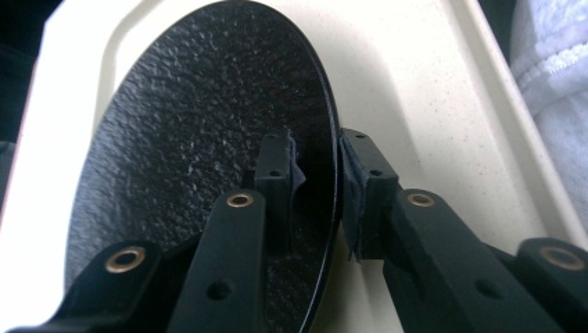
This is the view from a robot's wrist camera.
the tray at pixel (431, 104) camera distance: 11 centimetres.
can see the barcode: No.
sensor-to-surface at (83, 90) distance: 32 centimetres.
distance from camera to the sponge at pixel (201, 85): Not visible.
